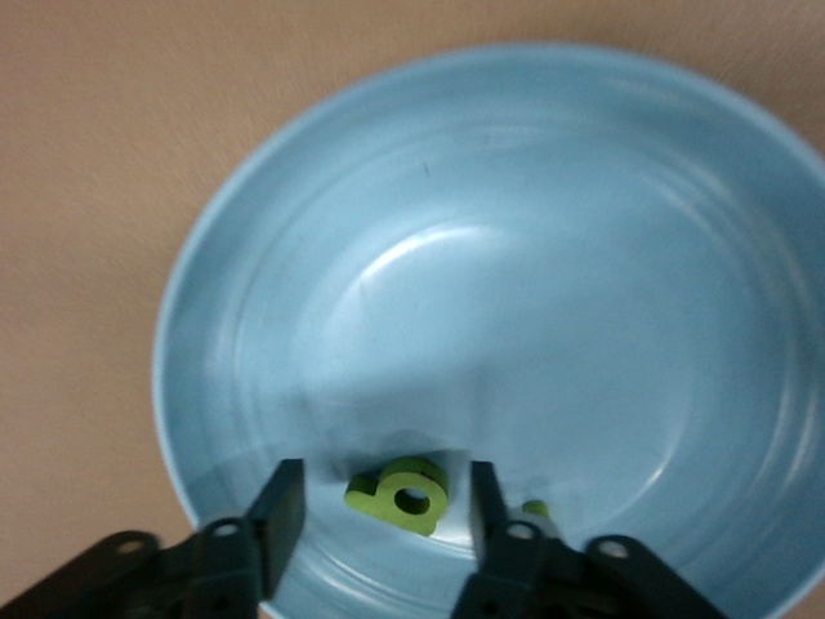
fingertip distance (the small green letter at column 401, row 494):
7 mm
